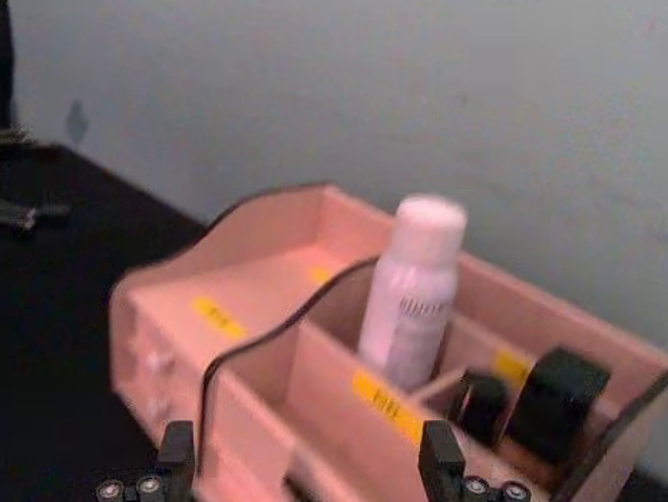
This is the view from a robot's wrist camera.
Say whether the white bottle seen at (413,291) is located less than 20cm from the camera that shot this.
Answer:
no
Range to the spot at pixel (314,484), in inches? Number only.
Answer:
10.1
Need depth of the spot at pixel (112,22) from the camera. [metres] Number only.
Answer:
0.715
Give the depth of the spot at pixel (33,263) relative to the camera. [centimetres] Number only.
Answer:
54.0
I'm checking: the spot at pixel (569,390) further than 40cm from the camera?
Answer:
no
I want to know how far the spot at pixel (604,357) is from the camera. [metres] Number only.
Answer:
0.324
